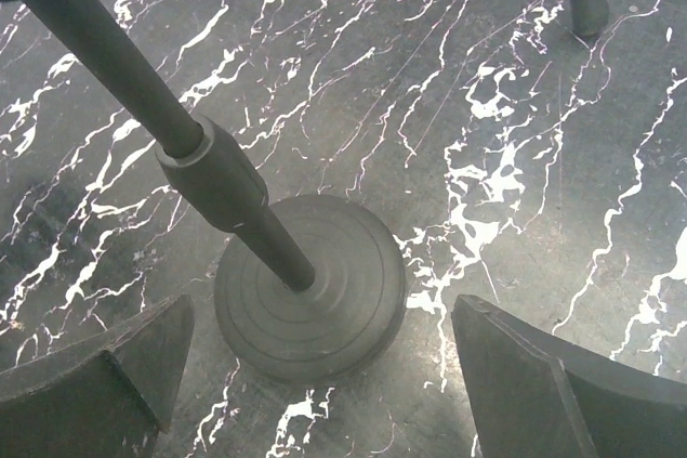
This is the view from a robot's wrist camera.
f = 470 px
### Is the thicker collar at [214, 179] less than 1 in from the gripper's fingertips?
Nope.

